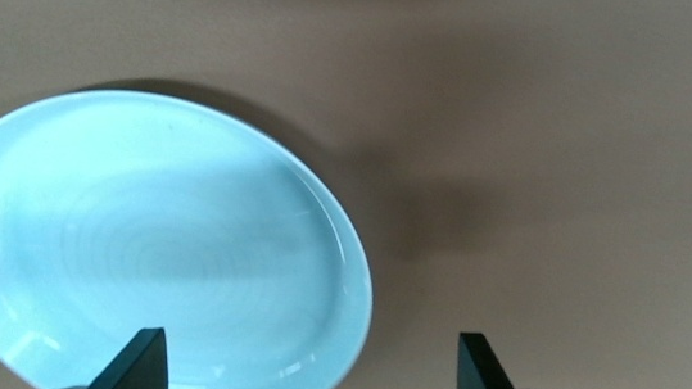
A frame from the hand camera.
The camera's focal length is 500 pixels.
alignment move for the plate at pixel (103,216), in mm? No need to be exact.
94mm left, then 32mm up
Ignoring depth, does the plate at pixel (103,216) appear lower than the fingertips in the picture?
no
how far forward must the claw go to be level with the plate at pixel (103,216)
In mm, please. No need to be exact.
52mm
